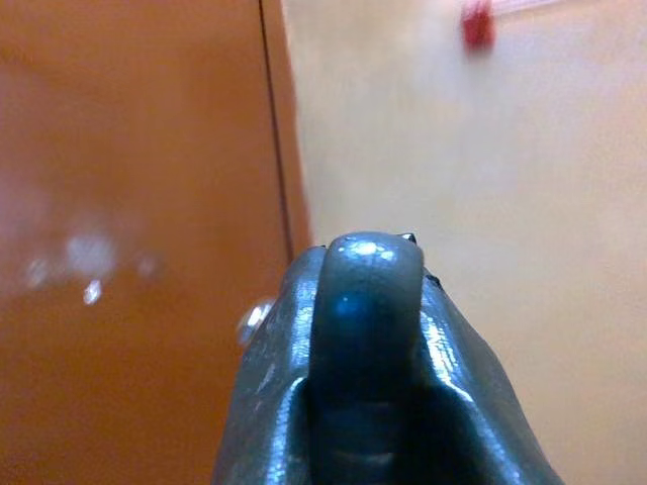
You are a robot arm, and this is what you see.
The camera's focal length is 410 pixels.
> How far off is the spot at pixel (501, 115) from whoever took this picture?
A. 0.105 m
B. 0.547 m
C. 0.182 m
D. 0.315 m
B. 0.547 m
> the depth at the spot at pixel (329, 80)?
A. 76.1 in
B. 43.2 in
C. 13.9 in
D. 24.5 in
D. 24.5 in
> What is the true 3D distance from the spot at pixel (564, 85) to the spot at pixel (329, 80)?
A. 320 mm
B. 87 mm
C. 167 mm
A. 320 mm
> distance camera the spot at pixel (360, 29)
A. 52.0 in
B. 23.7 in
B. 23.7 in
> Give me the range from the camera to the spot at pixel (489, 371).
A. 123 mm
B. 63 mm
B. 63 mm
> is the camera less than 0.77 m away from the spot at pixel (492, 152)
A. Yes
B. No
A. Yes
